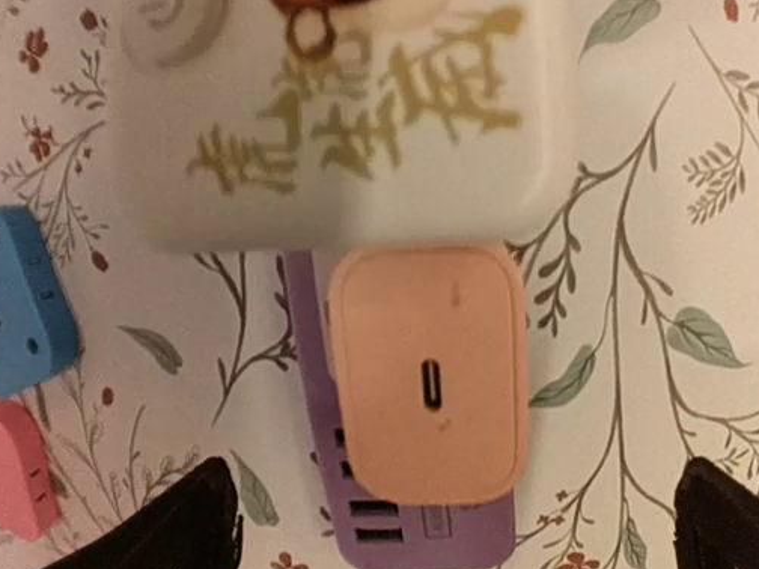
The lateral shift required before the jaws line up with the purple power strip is 1.9 centimeters left.
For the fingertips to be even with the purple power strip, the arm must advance 1.4 centimeters.
